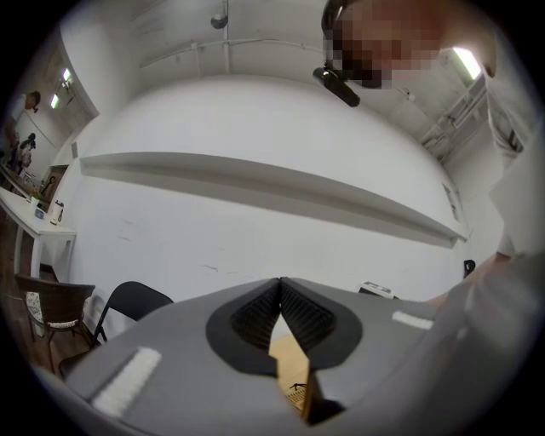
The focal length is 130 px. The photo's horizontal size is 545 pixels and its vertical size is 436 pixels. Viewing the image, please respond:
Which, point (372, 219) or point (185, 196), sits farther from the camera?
point (372, 219)

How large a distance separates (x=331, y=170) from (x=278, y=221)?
1.238 feet

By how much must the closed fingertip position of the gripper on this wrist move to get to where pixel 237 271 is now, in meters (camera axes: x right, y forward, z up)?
(-0.180, 0.430, -0.190)

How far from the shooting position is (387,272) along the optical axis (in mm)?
617

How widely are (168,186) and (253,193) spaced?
0.530 meters

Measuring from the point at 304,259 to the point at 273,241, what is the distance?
0.172 m

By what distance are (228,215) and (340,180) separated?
58.2 centimetres

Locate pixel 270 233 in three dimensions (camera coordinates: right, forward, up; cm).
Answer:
(-2.4, 61.8, -8.0)

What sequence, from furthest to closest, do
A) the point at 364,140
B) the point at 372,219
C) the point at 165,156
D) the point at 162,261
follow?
the point at 364,140
the point at 372,219
the point at 165,156
the point at 162,261

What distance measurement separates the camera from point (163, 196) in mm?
606

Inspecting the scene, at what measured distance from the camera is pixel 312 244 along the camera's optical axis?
2.047 feet

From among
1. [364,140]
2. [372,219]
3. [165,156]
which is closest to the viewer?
[165,156]

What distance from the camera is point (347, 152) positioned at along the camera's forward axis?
0.688 m

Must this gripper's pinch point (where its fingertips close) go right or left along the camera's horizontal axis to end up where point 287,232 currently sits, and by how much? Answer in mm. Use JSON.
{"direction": "right", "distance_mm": 52}

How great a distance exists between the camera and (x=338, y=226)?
67.7cm

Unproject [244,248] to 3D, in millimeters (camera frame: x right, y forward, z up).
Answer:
(-142, 579, -145)

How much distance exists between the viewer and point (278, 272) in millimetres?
559

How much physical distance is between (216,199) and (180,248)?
309 mm

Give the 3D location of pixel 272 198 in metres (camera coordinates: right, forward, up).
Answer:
(-0.013, 0.684, 0.100)

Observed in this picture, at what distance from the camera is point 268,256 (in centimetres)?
58.0

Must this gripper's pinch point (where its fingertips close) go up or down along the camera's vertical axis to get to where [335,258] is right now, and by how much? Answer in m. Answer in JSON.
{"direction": "down", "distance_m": 0.161}

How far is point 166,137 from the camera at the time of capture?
569mm

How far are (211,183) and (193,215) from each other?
8.17 inches

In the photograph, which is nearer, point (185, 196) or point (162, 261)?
point (162, 261)

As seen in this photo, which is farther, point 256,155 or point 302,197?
point 302,197

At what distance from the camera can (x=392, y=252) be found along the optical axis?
66.6 centimetres

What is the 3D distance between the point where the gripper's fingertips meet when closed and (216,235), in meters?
0.554
